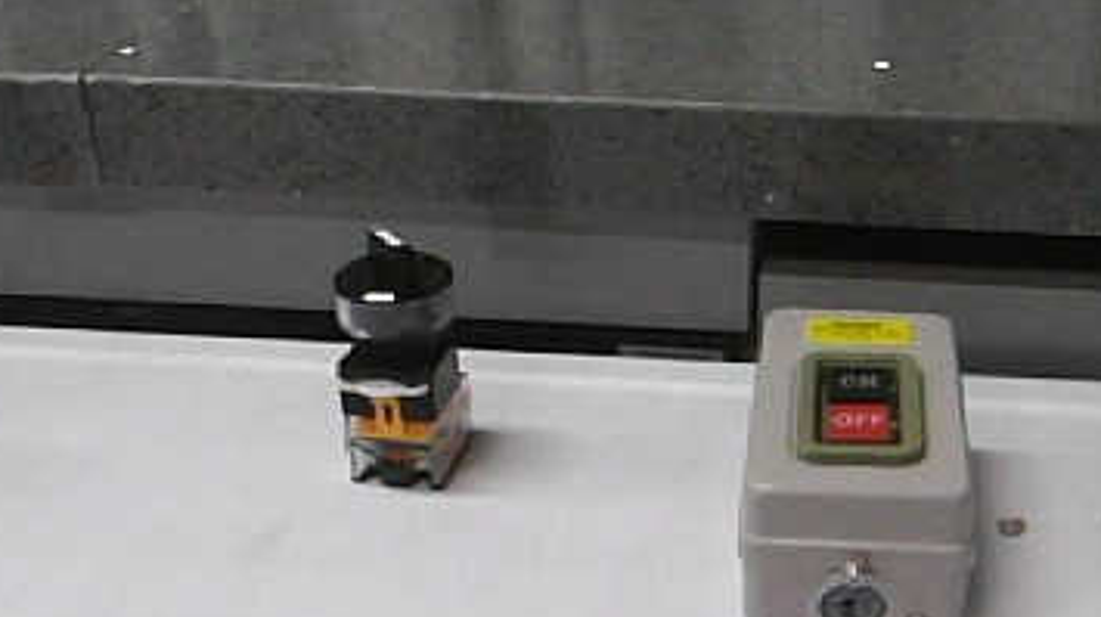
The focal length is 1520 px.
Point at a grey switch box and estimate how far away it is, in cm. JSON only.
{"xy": [857, 525], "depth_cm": 37.9}
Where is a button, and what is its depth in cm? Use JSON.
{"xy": [863, 423], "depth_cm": 39.8}
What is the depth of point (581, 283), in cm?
53.9
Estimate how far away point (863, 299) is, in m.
0.529
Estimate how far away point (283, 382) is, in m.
0.524
